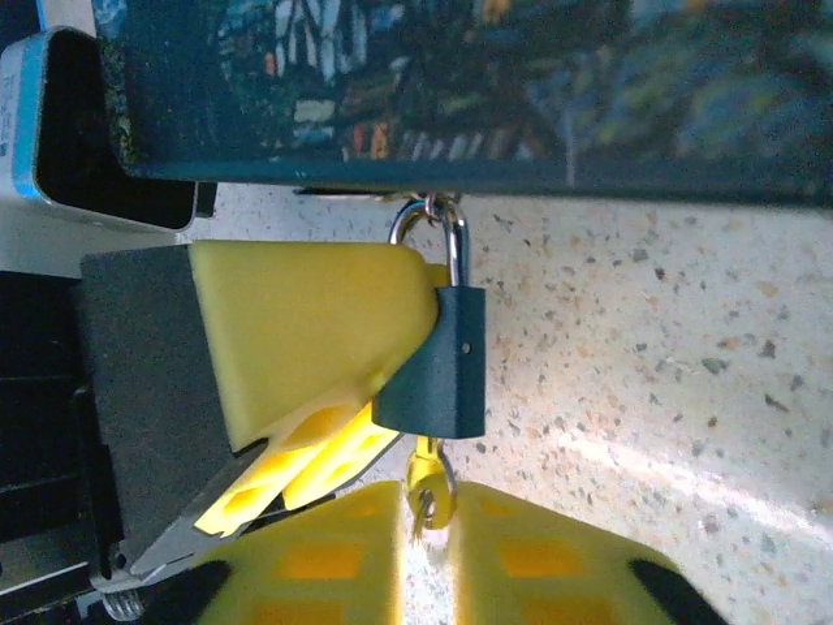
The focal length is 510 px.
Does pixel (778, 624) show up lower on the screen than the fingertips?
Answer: yes
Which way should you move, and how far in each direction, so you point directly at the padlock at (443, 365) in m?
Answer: right: 0.003 m, up: 0.027 m
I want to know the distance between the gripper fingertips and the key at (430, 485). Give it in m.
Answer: 0.005 m
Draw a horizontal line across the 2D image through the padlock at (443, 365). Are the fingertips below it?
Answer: yes
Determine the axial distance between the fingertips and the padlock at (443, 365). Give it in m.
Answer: 0.005 m
